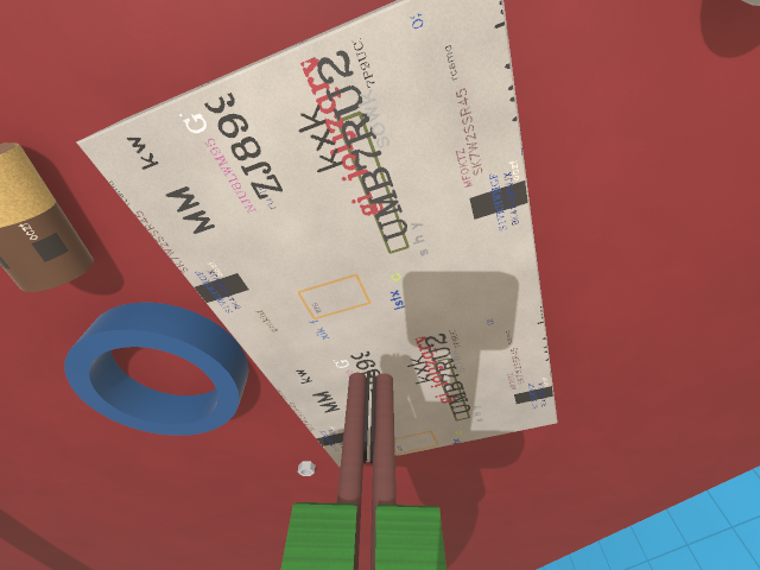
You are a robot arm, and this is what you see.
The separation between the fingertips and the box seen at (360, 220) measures 6.6 cm.
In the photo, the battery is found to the left of the gripper.
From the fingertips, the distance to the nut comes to 23.5 cm.
